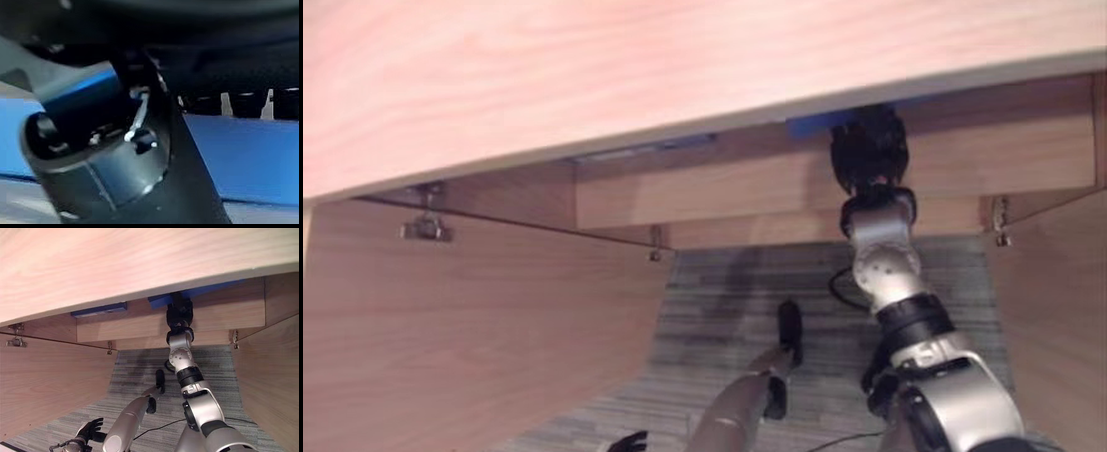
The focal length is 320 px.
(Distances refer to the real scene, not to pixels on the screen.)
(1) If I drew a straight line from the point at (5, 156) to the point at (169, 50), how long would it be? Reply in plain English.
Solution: Taking depth into account, the point at (5, 156) and the point at (169, 50) are 3.1 inches apart.
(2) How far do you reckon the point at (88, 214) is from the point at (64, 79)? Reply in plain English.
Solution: The real-world distance between the point at (88, 214) and the point at (64, 79) is approximately 1.0 inches.
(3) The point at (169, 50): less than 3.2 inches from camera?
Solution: yes
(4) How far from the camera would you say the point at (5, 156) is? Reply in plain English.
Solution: The camera sees the point at (5, 156) at a depth of 4.4 inches.
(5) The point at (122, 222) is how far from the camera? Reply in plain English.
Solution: In camera coordinates, the point at (122, 222) has a depth of 2.4 inches.
